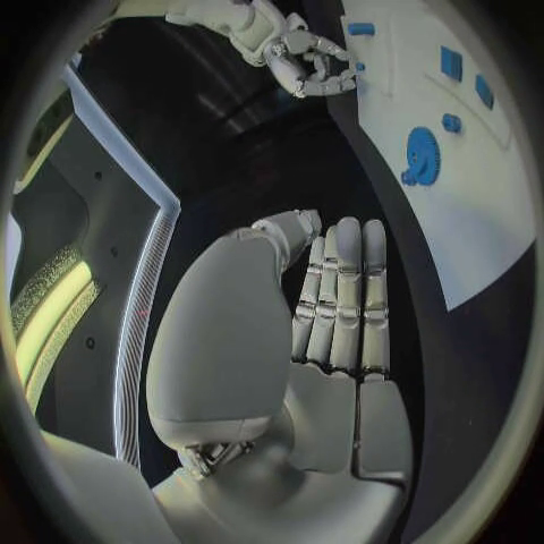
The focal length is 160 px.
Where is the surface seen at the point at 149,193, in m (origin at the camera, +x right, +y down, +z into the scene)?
(-1.504, -0.765, 1.401)

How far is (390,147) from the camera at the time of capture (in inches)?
7.61

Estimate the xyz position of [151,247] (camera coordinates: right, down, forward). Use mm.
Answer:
(-1321, -213, 1345)

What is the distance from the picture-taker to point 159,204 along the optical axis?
1505 millimetres

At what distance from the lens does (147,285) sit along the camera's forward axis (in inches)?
49.27

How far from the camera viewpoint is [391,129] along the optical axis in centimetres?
16.7

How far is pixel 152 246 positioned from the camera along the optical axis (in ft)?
4.450

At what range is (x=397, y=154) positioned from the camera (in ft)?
0.585

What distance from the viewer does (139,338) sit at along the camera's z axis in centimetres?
108.2

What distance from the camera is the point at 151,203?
56.01 inches

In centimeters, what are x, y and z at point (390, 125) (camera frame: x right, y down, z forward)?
(19.4, -19.6, 16.5)

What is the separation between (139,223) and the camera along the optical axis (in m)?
1.288
